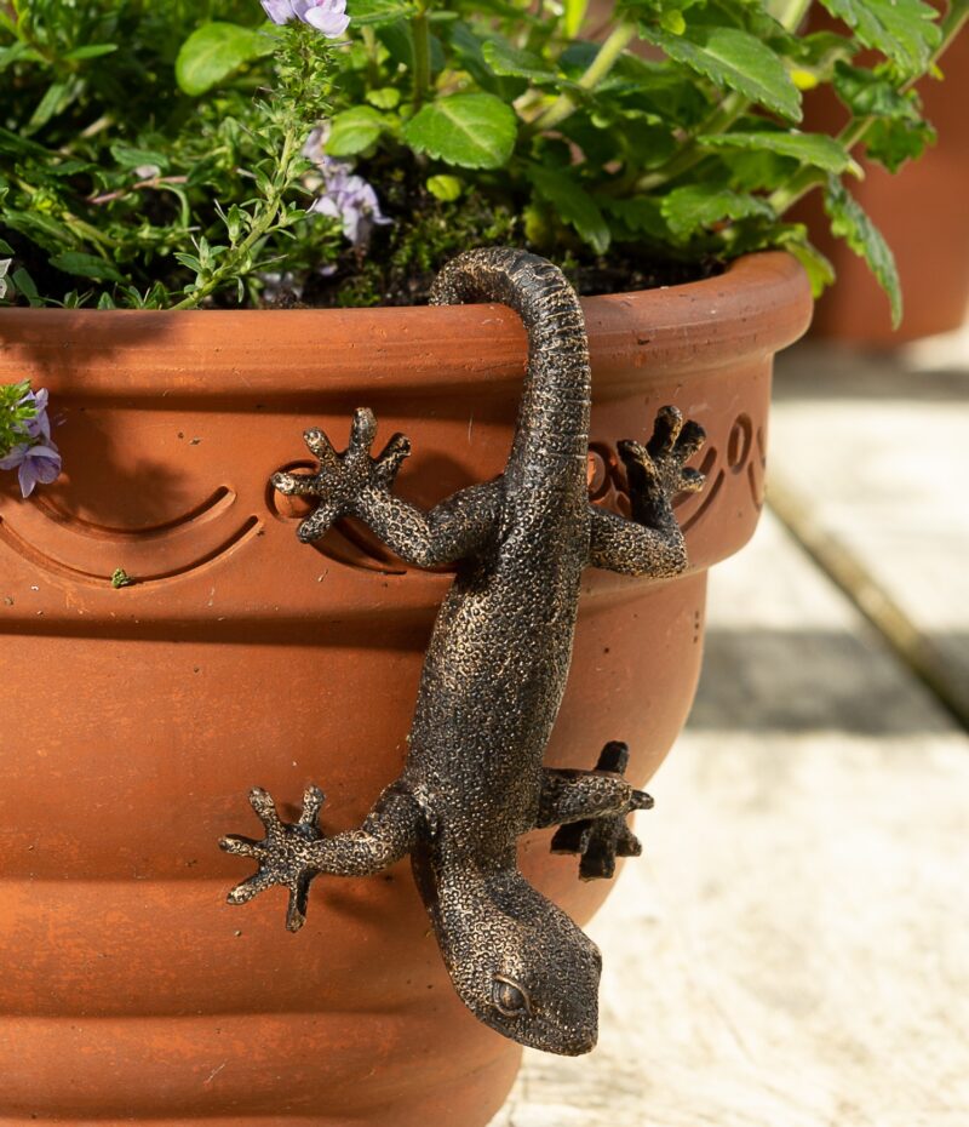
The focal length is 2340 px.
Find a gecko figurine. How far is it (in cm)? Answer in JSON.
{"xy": [493, 673], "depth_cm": 54.8}
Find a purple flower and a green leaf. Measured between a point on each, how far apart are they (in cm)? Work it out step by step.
Purple flower: at (349, 202), depth ~ 63.6 cm
Green leaf: at (732, 64), depth ~ 61.0 cm
Offset in the image plane ~ 10.6 cm
Depth offset = 63.6 - 61.0 = 2.6 cm
Total distance = sqrt(offset in the image plane**2 + depth offset**2) = sqrt(10.6**2 + 2.6**2) = 10.9 cm
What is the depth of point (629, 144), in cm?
66.1
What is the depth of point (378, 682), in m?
0.563
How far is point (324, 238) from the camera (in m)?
0.637
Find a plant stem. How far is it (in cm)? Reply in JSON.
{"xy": [258, 224], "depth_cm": 55.6}
